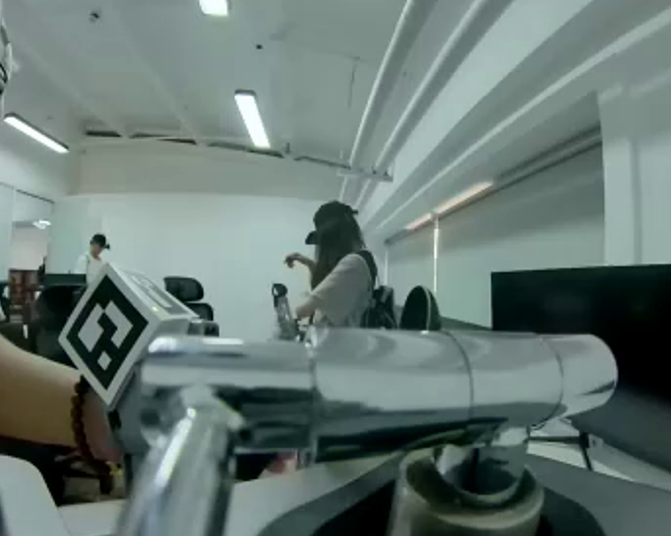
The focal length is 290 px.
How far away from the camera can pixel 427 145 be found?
67.64 inches

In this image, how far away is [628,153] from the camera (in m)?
0.494

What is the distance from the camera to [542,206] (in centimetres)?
107.7

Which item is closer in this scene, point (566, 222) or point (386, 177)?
point (566, 222)

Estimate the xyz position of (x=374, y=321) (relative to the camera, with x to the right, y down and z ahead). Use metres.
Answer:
(0.147, 0.210, 1.146)

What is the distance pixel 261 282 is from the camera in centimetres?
413.6

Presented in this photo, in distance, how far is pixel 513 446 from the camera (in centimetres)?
5.4

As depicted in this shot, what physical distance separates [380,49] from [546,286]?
2.460 metres

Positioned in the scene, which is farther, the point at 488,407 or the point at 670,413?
the point at 670,413

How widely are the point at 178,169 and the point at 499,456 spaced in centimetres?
515.2

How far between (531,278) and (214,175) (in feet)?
15.109

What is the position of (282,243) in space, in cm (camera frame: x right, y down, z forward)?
(-72.9, -33.5, 425.7)

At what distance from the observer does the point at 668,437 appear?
0.756 feet

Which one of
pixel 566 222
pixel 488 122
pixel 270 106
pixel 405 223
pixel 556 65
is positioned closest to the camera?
pixel 556 65

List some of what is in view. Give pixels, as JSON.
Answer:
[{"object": "tubular metal lamp", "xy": [400, 380]}]

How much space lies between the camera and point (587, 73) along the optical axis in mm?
617

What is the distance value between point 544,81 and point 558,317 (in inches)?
37.59

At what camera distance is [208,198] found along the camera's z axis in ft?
14.165
